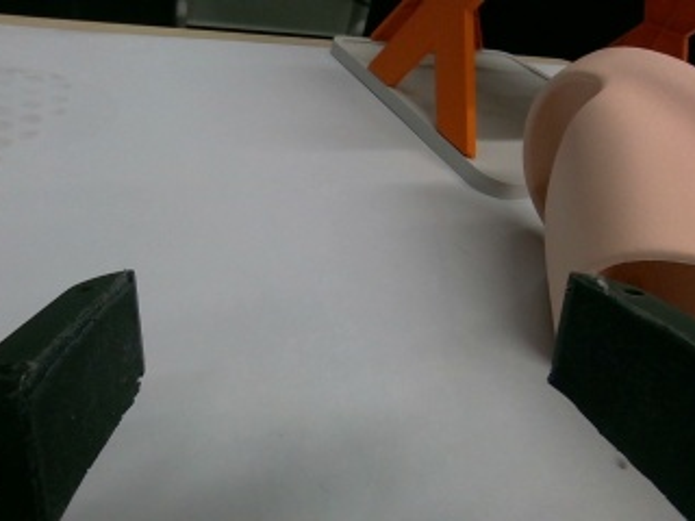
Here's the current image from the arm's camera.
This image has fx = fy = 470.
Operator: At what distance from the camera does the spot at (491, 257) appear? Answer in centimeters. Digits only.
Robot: 26.2
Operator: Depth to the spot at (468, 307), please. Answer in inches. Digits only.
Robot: 8.9
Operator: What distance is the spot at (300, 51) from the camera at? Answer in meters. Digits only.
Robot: 0.438
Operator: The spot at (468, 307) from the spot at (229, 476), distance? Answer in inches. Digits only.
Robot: 5.2
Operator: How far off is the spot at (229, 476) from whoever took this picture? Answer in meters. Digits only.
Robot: 0.140
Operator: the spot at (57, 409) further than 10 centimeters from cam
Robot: no
